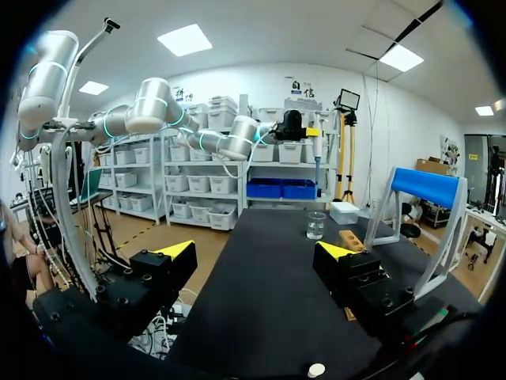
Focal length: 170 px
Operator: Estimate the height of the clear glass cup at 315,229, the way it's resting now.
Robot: 80 mm.
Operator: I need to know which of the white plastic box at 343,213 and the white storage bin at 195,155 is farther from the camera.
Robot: The white storage bin.
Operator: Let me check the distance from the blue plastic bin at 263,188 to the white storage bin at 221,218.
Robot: 629 mm.
